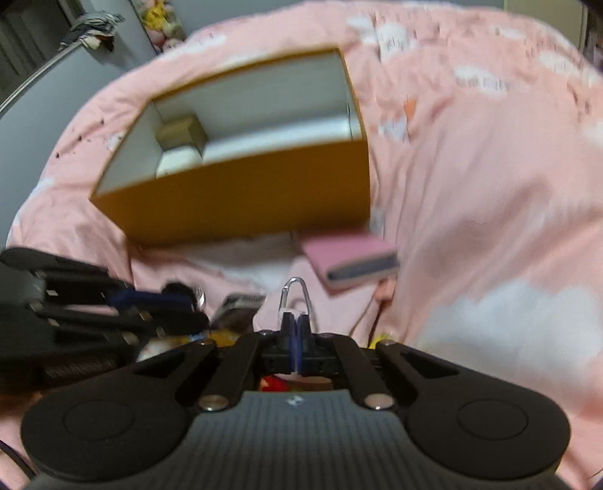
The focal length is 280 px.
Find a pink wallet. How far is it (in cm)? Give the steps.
Pixel: (346, 259)
Edge pixels: (310, 262), (396, 255)
Apparent size = √((396 − 310)² + (262 − 255)²) = 86 px
True size ≈ 7.6 cm
Distance = focal length × true size ÷ apparent size = 280 × 7.6 ÷ 86 = 24.7 cm
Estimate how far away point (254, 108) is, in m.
0.382
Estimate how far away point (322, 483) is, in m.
0.034
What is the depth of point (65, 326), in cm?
8.9
